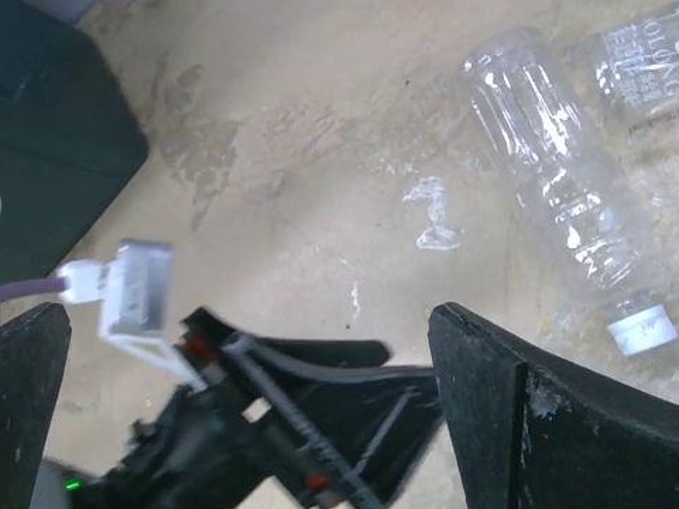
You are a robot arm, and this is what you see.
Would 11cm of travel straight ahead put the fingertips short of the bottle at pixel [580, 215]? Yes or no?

Yes

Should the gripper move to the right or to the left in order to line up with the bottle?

Right

